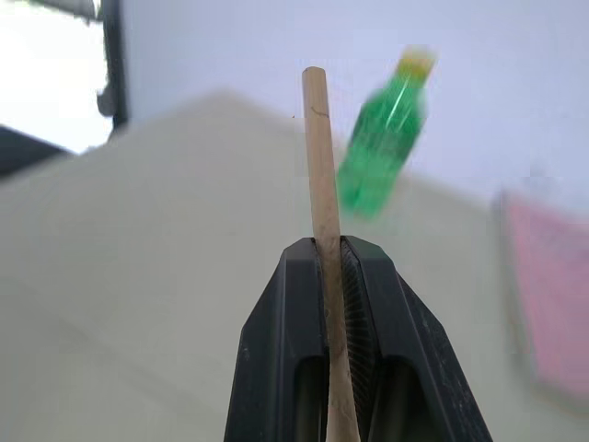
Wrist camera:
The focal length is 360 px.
(1) what is distance of the spot at <368, 111> to the camera
a. 121.4cm b. 38.2cm c. 82.6cm d. 56.2cm
Solution: b
(2) The spot at <396, 305> and the spot at <538, 168>: which is further from the camera?
a. the spot at <396, 305> b. the spot at <538, 168>
Solution: b
(3) Pick the farther one: the spot at <353, 371> or the spot at <410, 61>.
a. the spot at <353, 371> b. the spot at <410, 61>
Solution: b
(4) Is the separation between the spot at <352, 414> and the camera under 10cm?
a. Yes b. No
Solution: a
(5) What distance is the spot at <525, 302> from the camera at?
a. 38.7cm b. 82.7cm
Solution: a
(6) how far away is the spot at <410, 61> from the spot at <352, 414>
a. 34.8cm b. 16.5cm
Solution: a
